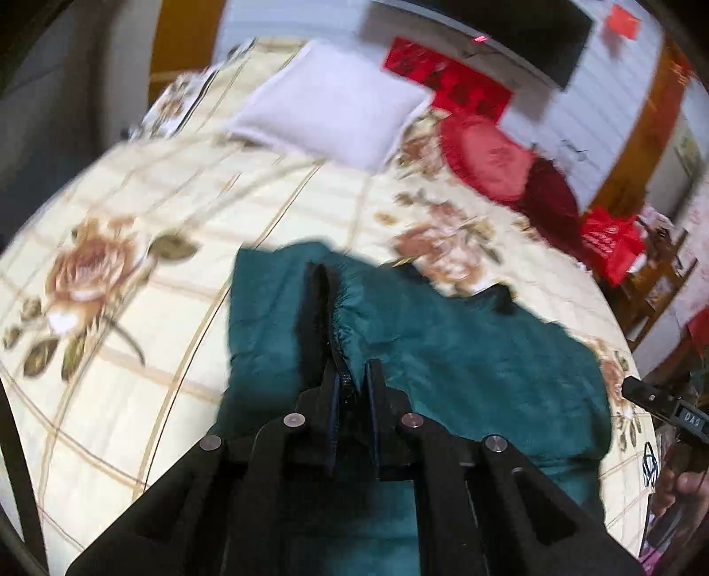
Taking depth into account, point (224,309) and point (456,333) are 8.3 inches apart.
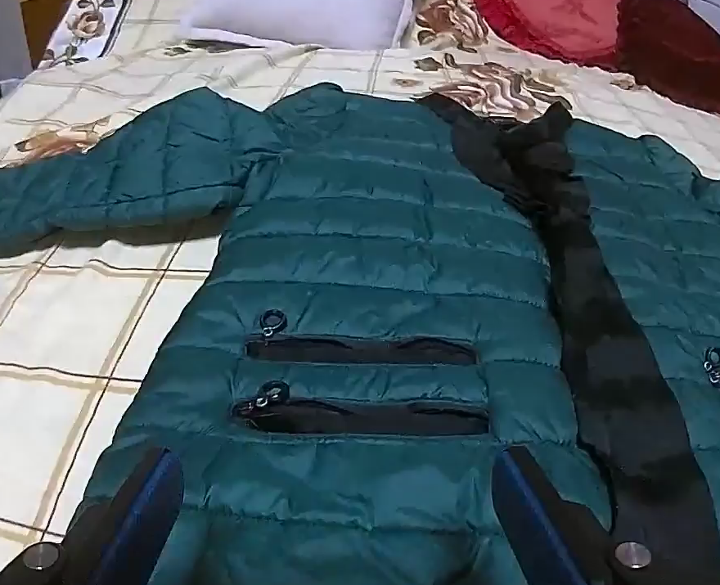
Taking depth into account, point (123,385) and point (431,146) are 12.5 inches apart.
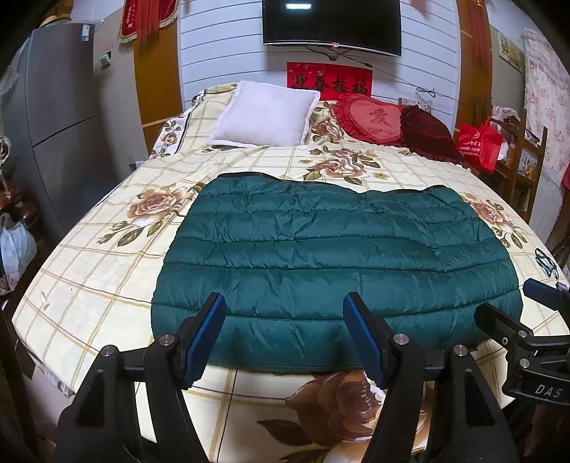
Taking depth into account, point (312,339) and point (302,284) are 1.8 inches apart.
